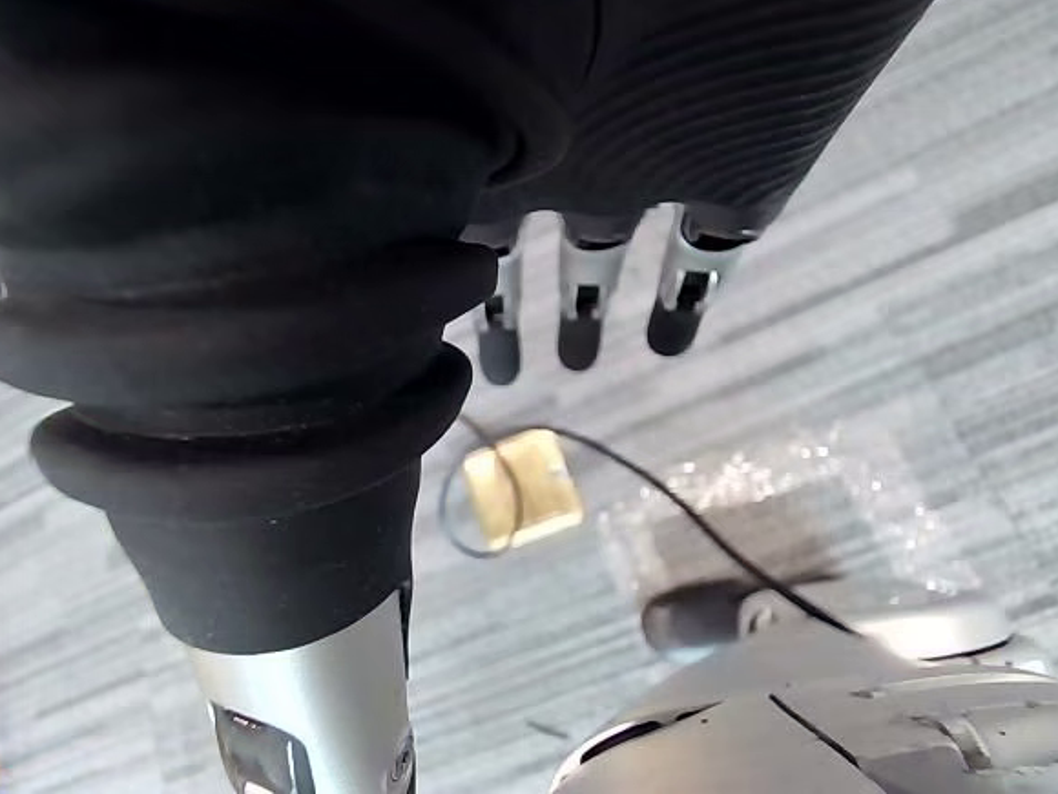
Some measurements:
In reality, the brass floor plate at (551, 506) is 11.5 cm wide.
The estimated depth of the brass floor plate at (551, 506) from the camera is 59.1 cm.
